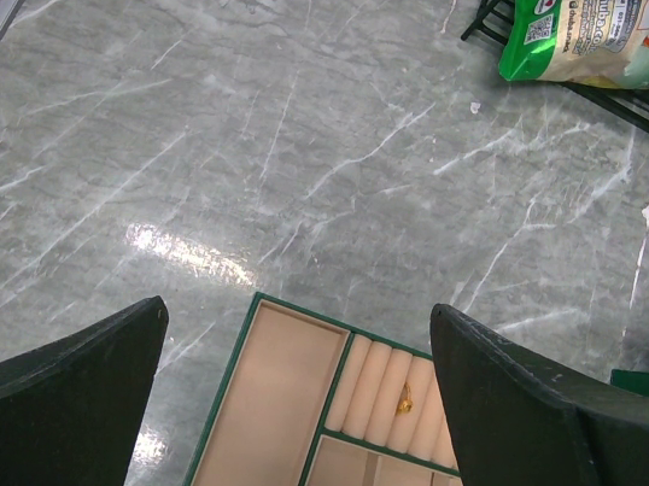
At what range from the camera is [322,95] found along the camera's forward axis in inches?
13.87

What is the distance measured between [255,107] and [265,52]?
45 millimetres

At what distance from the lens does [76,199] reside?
0.301 metres

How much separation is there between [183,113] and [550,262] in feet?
0.979

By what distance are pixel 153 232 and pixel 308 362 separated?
0.134 meters

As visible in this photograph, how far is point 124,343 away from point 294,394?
8.30 inches

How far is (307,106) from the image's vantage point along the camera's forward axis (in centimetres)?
34.8

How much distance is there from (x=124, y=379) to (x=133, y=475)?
20.7cm

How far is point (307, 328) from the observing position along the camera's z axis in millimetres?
321

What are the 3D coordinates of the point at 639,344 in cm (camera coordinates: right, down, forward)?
(25.5, 8.2, 38.1)

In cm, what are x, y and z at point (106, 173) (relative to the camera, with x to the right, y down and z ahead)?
(-14.3, -4.6, 30.7)

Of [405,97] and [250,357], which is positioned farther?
[405,97]

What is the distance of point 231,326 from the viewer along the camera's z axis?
0.310 m

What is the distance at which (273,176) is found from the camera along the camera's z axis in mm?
333

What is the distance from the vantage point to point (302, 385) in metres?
0.314

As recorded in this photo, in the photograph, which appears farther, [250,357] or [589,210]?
[589,210]

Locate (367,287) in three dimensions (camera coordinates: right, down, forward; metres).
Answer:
(0.030, 0.032, 0.336)

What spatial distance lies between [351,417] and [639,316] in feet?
0.856

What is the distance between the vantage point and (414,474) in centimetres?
32.1

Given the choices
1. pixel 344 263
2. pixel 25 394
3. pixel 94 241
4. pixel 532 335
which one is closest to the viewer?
pixel 25 394

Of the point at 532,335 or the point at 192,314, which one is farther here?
the point at 532,335

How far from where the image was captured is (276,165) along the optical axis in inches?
13.20

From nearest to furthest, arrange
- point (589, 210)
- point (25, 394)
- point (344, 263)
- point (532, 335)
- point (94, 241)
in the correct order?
point (25, 394) < point (94, 241) < point (344, 263) < point (532, 335) < point (589, 210)
